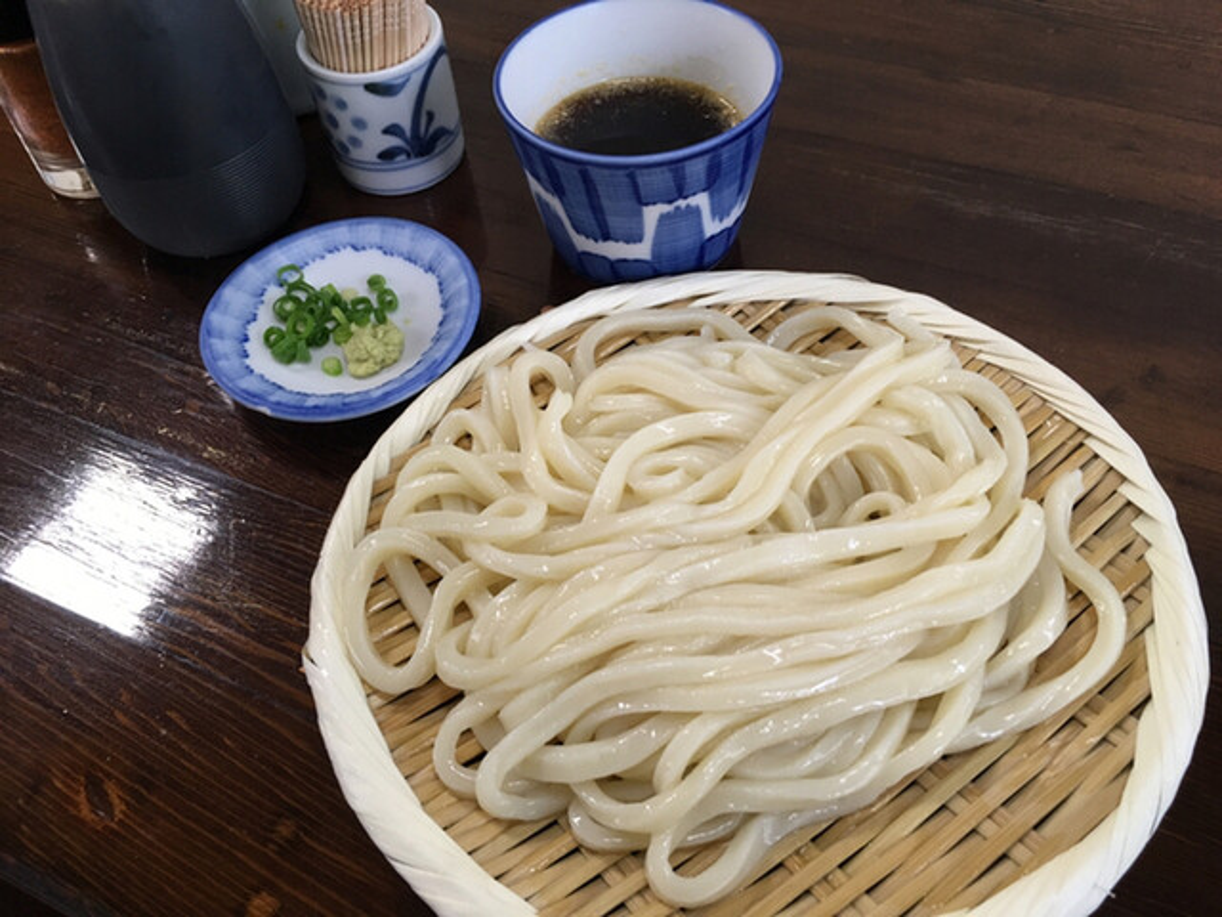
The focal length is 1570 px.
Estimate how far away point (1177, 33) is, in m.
0.583
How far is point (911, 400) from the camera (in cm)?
43.8
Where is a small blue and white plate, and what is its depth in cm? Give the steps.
Location: (342, 266)
Edge pixels: (205, 362), (474, 276)
Size in the image = sqrt((474 - 205)^2 + (362 - 276)^2) = 282 px
True size: about 9.3 cm
Depth = focal length * true size / size in the image = 1570 * 9.3 / 282 = 51.8 cm
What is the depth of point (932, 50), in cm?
59.2
